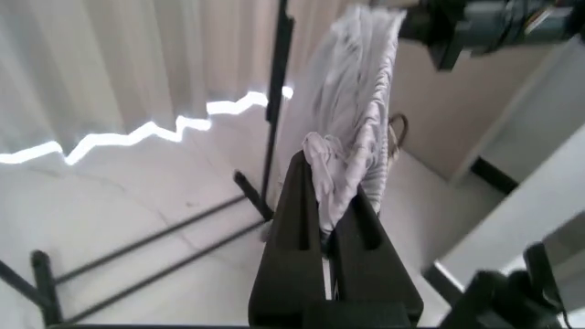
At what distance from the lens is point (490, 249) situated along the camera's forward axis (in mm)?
925

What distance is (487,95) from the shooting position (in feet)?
4.241

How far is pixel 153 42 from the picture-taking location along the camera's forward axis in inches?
45.13

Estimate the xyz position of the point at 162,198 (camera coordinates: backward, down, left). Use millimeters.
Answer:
(-1162, 132, 508)

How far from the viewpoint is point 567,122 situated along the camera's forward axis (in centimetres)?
121.3

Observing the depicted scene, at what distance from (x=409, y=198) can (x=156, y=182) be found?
1139 mm

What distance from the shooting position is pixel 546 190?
29.65 inches

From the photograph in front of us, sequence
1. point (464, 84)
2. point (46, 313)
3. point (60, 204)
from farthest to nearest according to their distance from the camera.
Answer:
point (464, 84)
point (60, 204)
point (46, 313)

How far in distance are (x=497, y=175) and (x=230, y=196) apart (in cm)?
133.7

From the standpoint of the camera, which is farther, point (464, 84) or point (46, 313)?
point (464, 84)

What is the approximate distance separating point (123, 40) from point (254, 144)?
2.275 ft

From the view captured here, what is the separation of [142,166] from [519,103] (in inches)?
63.99

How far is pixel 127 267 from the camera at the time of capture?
95.4 cm

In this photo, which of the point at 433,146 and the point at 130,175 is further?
the point at 433,146

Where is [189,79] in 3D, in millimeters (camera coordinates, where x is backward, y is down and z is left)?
(-1342, -393, 462)

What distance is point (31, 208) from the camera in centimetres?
102.6

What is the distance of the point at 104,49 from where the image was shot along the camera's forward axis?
1.074 m

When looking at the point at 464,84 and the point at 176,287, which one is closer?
the point at 176,287

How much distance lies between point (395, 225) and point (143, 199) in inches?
41.01

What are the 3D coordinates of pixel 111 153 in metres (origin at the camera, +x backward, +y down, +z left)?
(-1.269, -0.053, 0.776)

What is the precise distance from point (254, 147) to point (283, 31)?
0.798 meters

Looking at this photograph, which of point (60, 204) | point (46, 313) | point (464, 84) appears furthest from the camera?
point (464, 84)

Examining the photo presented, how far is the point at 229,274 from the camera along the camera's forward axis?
1.002m
